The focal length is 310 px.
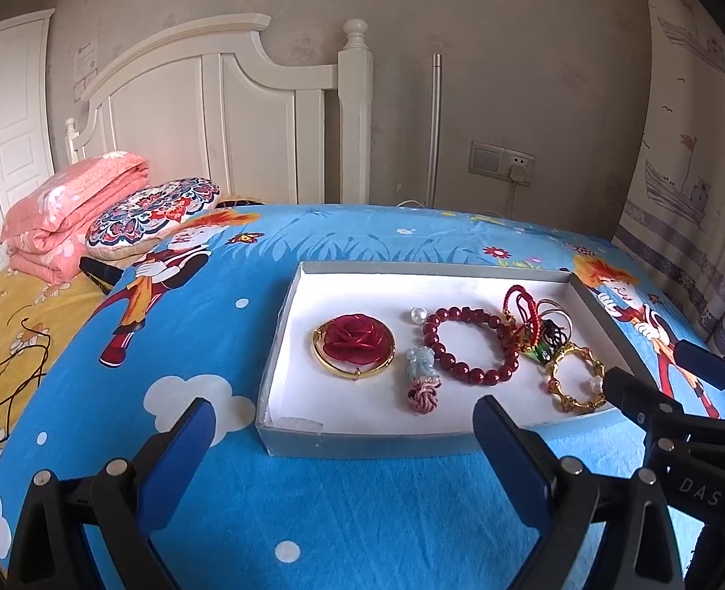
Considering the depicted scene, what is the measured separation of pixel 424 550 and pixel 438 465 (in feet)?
0.17

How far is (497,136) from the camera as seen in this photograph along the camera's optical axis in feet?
2.25

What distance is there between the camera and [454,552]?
0.12 meters

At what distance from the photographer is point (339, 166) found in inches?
30.75

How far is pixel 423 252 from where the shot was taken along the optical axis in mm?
376

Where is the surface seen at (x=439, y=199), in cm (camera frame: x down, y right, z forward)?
(-26.1, 21.2, 81.7)

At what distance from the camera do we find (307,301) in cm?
26.4

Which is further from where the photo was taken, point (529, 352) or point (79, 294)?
point (79, 294)

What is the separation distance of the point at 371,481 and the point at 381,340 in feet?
0.33

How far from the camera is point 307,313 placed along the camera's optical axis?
0.833 ft

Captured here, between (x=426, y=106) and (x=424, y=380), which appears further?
(x=426, y=106)

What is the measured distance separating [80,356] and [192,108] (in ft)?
3.00

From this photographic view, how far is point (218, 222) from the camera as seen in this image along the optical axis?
425mm

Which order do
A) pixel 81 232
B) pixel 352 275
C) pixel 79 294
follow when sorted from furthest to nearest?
pixel 81 232, pixel 79 294, pixel 352 275

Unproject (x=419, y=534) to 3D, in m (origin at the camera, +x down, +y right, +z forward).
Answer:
(0.121, 0.032, 0.124)

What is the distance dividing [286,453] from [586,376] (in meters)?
0.24

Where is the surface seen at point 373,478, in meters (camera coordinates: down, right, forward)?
(0.101, 0.007, 0.152)

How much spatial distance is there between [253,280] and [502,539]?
307mm

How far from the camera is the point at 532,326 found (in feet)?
0.74

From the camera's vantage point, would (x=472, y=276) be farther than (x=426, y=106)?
No

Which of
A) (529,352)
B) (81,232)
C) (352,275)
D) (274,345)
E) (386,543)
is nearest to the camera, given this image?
(386,543)

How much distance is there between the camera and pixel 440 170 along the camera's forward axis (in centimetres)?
77.4

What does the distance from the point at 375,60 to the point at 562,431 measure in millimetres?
857
